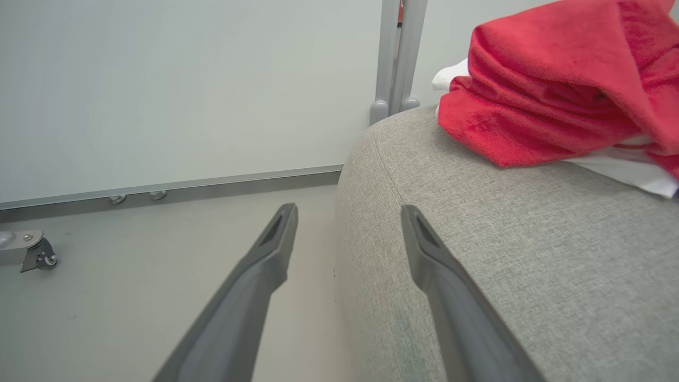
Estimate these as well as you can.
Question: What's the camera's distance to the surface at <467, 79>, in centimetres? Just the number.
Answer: 20.1

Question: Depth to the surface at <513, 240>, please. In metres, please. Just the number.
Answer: 0.146

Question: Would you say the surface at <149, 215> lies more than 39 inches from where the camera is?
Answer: No

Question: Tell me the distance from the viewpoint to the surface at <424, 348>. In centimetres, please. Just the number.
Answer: 14.0

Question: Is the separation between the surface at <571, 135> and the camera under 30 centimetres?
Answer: Yes

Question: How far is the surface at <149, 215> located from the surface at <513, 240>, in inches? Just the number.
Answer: 28.1

